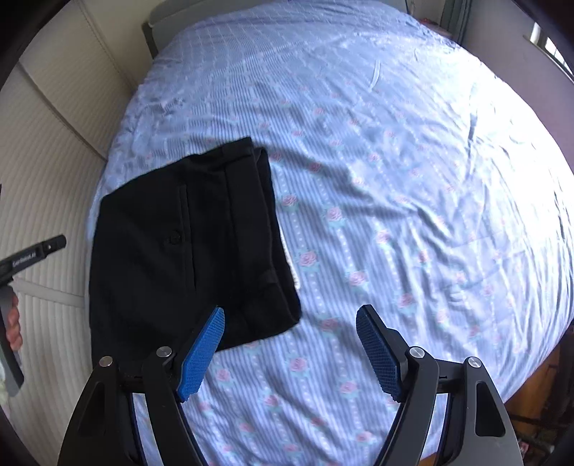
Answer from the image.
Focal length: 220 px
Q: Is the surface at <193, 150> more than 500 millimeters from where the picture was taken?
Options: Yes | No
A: No
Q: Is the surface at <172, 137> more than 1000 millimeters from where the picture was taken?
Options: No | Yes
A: No
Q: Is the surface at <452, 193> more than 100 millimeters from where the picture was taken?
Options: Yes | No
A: Yes
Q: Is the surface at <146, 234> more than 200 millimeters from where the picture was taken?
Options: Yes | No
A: Yes
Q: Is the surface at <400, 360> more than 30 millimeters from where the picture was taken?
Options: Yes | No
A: Yes
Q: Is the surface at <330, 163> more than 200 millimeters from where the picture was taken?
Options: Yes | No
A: Yes
